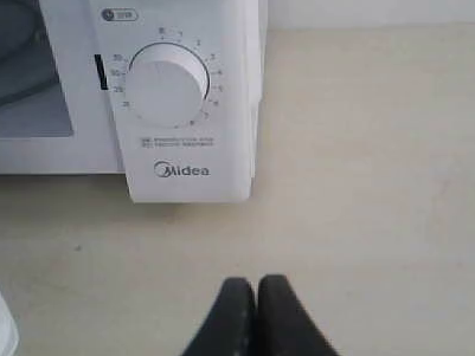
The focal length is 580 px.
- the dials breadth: 1.8 in
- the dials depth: 12.9 in
